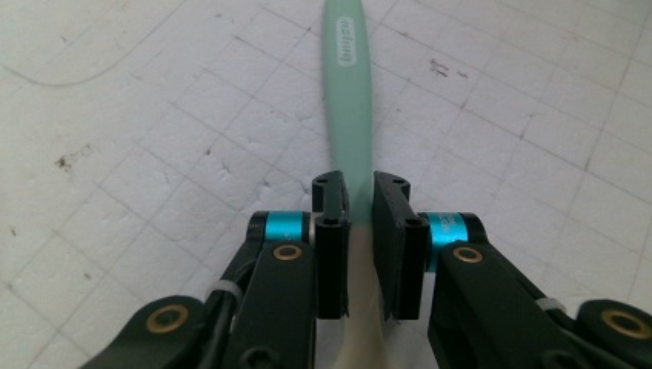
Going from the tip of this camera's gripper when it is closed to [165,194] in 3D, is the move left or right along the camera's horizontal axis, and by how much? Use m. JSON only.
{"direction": "left", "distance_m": 0.065}

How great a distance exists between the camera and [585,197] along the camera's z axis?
0.375 feet

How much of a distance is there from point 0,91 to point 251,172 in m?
0.107

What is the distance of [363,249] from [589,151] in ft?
0.311

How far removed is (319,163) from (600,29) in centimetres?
13.2

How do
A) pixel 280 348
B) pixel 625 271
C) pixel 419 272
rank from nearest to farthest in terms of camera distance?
pixel 280 348
pixel 419 272
pixel 625 271

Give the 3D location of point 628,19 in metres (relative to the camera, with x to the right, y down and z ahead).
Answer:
(0.128, -0.070, 0.141)

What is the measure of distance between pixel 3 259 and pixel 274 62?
0.115 m

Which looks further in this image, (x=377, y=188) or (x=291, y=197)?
(x=291, y=197)

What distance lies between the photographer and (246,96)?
0.129 meters

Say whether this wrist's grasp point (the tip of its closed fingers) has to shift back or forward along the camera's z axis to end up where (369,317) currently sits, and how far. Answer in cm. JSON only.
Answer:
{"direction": "back", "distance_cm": 2.4}

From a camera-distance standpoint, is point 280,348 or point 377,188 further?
point 377,188

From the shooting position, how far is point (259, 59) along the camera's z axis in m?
0.135

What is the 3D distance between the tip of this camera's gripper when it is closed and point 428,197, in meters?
0.026

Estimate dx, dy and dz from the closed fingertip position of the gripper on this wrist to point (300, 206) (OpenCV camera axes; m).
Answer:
(-0.018, 0.000, 0.000)

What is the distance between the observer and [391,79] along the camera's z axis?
0.131 meters

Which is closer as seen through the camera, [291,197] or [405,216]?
[405,216]

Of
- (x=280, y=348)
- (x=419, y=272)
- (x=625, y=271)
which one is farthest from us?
(x=625, y=271)

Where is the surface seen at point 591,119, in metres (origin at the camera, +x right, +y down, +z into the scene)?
(0.100, -0.024, 0.125)

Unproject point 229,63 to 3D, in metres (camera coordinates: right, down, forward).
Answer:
(-0.039, -0.048, 0.134)

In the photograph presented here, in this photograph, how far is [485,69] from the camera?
0.434 feet

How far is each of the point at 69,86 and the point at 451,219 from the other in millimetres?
148

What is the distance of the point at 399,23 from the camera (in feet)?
0.460

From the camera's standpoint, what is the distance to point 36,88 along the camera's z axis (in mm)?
131

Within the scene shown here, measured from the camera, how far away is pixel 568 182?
0.116m

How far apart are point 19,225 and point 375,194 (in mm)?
120

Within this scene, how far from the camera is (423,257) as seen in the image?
0.230 ft
